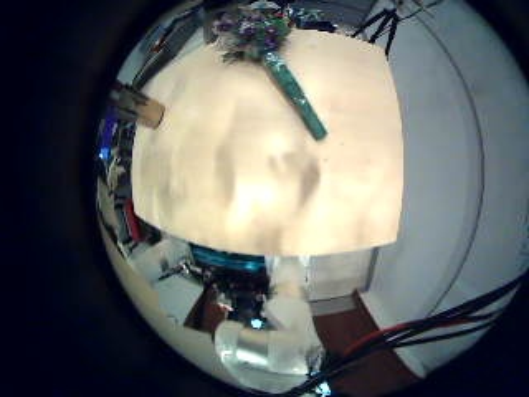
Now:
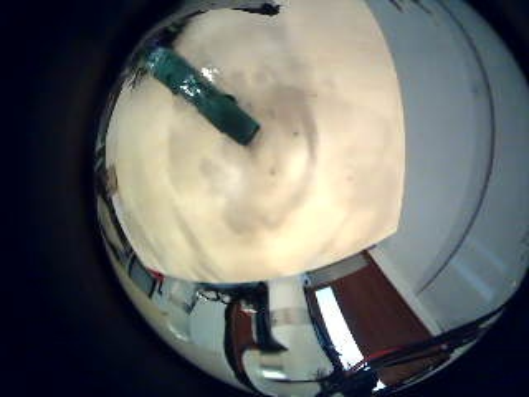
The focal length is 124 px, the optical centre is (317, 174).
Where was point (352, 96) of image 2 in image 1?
[371, 134]
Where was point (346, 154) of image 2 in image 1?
[363, 163]
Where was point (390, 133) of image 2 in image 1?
[390, 159]
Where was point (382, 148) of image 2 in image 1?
[384, 166]
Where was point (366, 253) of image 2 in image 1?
[355, 292]
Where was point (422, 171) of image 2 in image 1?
[420, 210]
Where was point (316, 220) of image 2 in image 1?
[337, 202]
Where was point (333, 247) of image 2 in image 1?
[342, 233]
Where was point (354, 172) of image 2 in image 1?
[366, 176]
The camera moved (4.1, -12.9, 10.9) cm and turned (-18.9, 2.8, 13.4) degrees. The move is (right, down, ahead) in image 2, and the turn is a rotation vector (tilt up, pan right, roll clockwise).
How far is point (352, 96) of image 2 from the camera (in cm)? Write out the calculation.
Match in image 1: (371, 134)
Lens distortion: too large to triangulate
Depth by eye: about 17.0 cm
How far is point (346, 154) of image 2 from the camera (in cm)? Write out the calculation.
Match in image 1: (363, 163)
Lens distortion: small
With the camera's turn undone = (363, 163) rotated by (18.9, -2.8, -13.4) degrees = (351, 109)
Parallax in y = 109 - 154 = -45 px
Pixels from centre = 109 - 174 = -65 px
Depth = (focal length * move down - pixels from centre * move ahead) / parallax = (124 * (-12.9) - (-65) * 10.9) / (-45) = (-1599.6 - (-708.5)) / (-45) = -891.1 / (-45) = 19.8 cm
